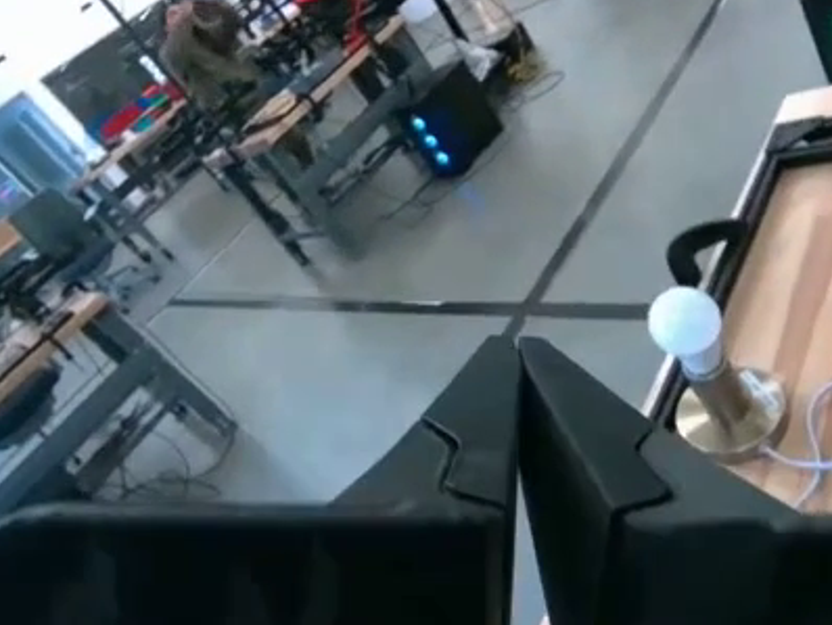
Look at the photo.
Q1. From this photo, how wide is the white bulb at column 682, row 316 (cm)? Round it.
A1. It's about 6 cm across.

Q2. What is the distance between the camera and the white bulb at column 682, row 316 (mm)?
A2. 548 mm.

